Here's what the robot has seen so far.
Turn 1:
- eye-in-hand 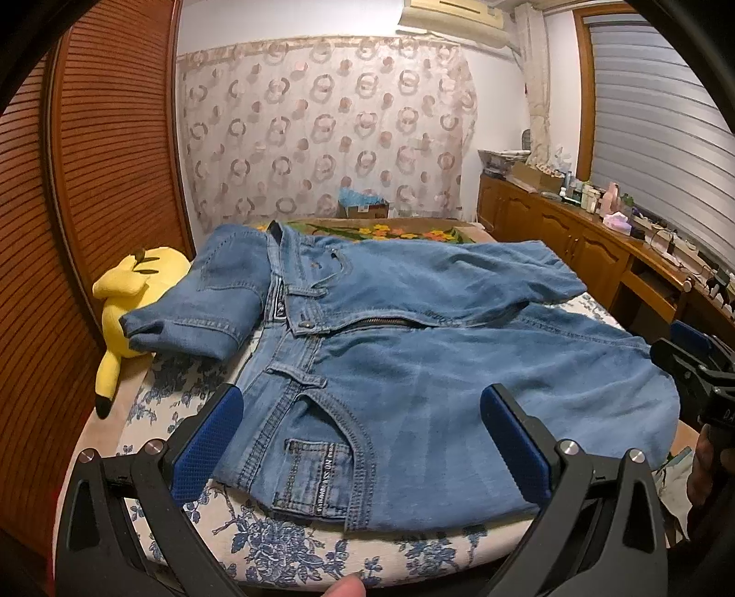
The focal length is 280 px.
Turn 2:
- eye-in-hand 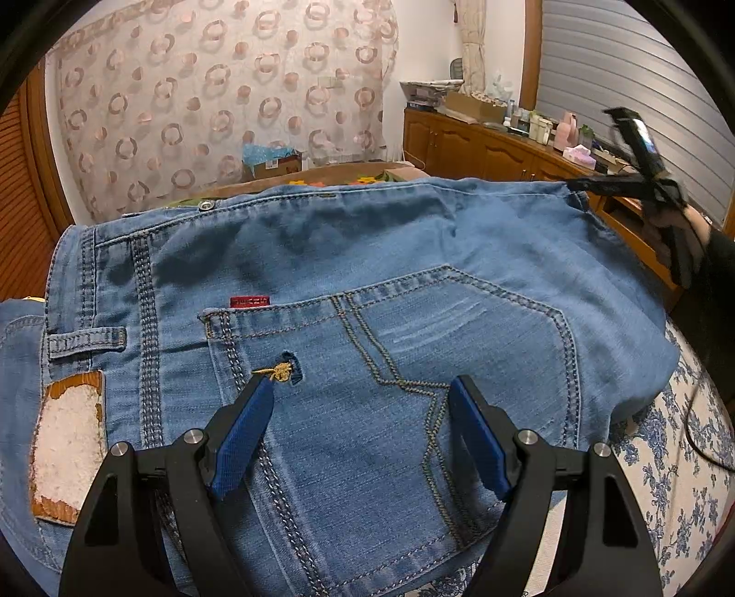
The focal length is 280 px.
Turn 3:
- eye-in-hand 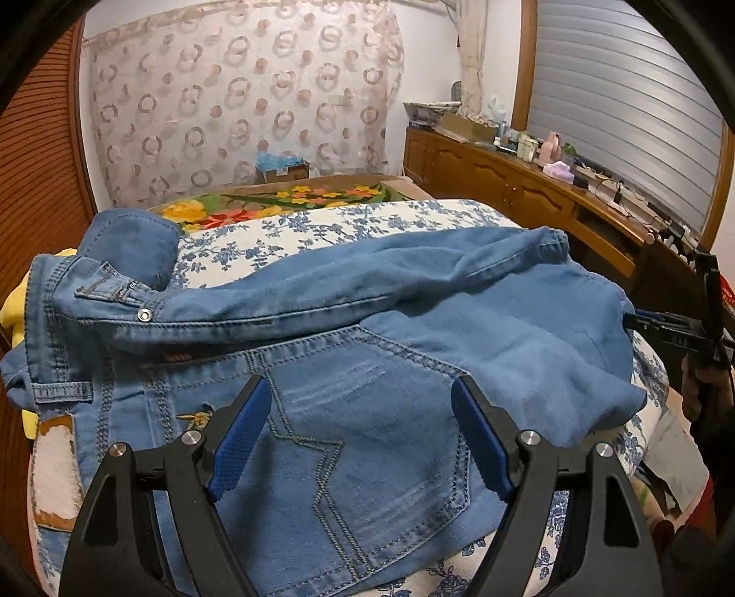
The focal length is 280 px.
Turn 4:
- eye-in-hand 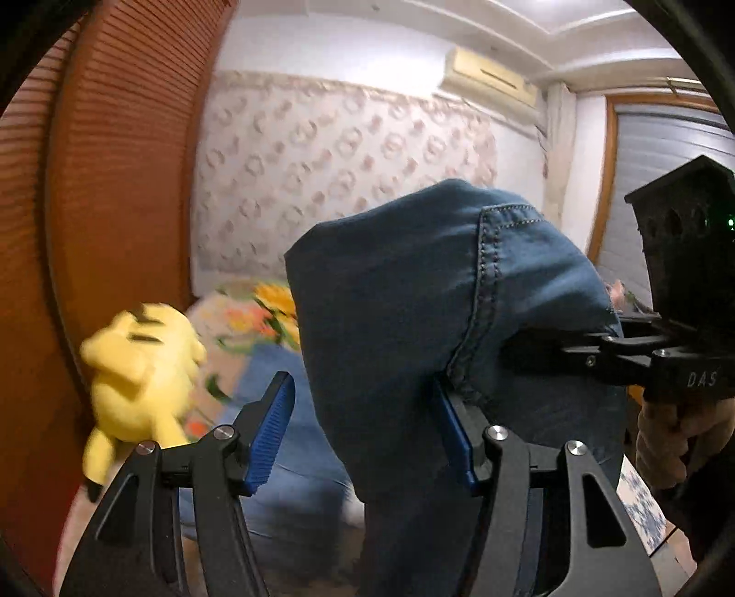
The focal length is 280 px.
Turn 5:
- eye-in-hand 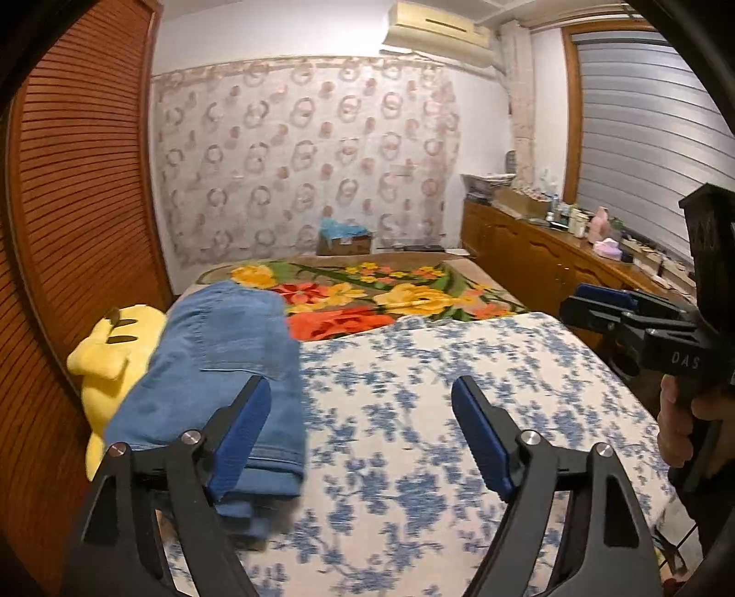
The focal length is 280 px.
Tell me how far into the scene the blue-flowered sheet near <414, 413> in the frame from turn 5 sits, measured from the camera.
approx. 30.4 centimetres
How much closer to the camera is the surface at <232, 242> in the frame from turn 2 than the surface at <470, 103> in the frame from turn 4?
144.5 centimetres
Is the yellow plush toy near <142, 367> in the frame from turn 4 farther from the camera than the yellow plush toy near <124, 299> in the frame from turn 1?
no
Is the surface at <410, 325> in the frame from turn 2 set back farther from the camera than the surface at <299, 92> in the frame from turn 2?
no
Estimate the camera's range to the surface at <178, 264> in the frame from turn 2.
approx. 12.2 centimetres
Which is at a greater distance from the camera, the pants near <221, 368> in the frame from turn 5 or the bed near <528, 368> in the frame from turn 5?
the bed
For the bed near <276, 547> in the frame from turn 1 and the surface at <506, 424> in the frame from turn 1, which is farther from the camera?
the bed near <276, 547> in the frame from turn 1
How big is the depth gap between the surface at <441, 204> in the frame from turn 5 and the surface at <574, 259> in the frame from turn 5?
approx. 84.7 centimetres
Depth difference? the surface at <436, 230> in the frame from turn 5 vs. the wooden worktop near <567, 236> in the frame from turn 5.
approx. 80.9 centimetres
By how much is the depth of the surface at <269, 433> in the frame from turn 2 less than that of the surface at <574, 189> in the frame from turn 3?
87.0 centimetres
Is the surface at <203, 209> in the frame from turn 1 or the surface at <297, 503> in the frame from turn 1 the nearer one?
the surface at <297, 503> in the frame from turn 1
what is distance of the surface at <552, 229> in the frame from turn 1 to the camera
approx. 131.6 centimetres
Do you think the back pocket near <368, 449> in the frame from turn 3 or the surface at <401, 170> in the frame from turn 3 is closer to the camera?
the back pocket near <368, 449> in the frame from turn 3
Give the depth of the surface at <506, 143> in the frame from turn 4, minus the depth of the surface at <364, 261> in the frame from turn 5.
33.8 centimetres
